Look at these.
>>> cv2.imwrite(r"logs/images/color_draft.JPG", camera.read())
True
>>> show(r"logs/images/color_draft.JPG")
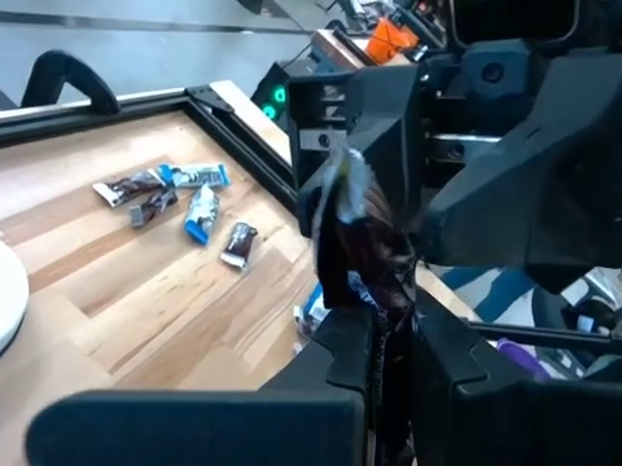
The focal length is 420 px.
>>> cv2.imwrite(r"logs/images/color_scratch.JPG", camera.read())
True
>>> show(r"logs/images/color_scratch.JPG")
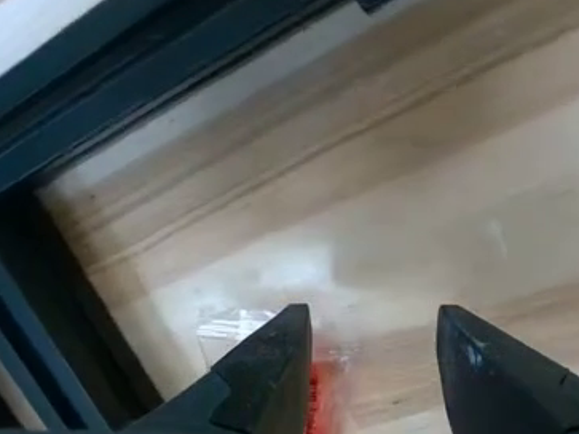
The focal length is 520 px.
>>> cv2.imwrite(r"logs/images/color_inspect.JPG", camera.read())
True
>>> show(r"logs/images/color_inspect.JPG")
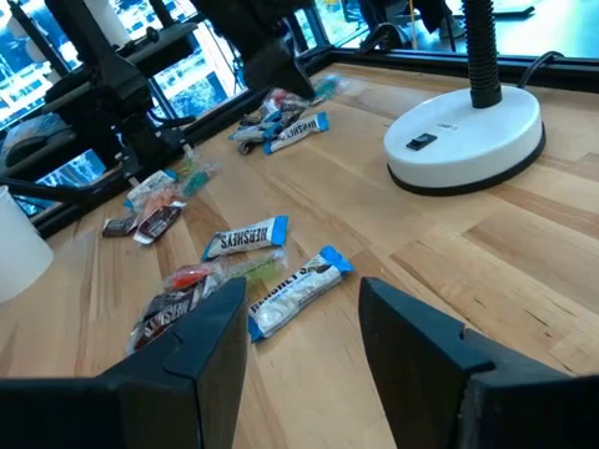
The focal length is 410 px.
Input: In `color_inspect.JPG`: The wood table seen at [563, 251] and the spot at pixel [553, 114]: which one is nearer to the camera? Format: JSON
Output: {"estimate": "wood table seen at [563, 251]"}
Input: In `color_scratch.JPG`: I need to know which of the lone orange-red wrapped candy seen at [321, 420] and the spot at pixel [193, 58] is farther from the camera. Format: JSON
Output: {"estimate": "lone orange-red wrapped candy seen at [321, 420]"}
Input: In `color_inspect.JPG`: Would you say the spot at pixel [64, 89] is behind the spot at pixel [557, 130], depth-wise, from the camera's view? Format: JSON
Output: {"estimate": true}
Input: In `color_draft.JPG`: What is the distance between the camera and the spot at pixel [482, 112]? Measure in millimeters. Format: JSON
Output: {"estimate_mm": 149}
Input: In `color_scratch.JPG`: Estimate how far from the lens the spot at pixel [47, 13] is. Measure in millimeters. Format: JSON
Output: {"estimate_mm": 118}
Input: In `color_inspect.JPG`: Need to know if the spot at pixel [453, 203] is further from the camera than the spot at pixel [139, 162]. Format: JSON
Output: {"estimate": false}
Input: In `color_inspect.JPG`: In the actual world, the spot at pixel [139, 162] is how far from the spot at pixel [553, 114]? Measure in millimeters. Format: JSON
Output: {"estimate_mm": 588}
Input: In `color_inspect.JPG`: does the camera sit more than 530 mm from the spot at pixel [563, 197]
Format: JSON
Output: {"estimate": false}
